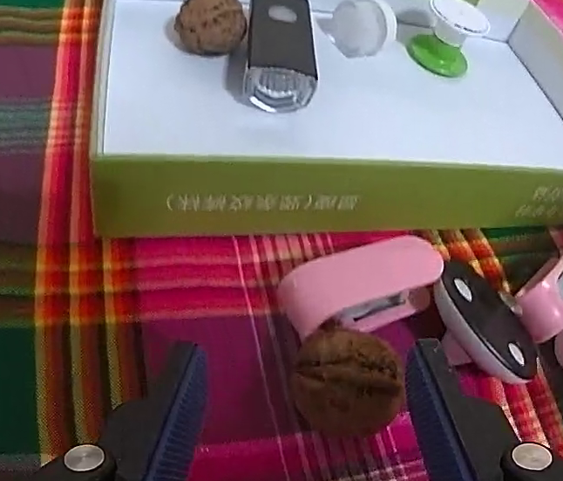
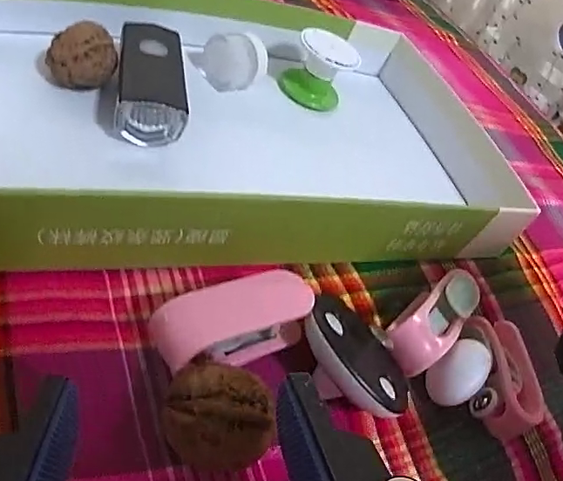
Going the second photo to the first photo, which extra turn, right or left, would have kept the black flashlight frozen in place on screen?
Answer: right
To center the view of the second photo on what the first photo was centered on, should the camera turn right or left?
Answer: left
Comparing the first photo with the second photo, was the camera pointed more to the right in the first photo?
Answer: no
